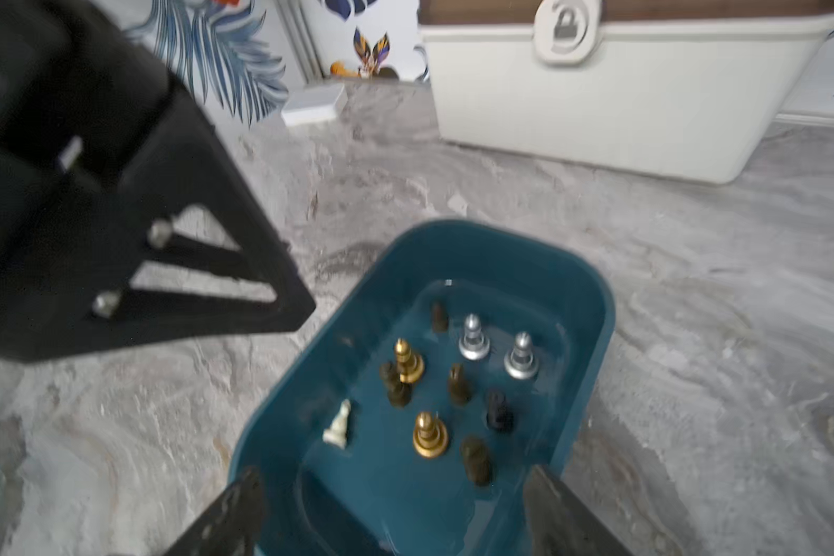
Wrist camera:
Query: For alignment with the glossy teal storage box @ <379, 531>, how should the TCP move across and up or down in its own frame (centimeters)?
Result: You'd move 1.3 cm to the left and 14.3 cm down.
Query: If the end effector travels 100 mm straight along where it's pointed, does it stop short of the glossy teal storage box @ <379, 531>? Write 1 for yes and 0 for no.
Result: 0
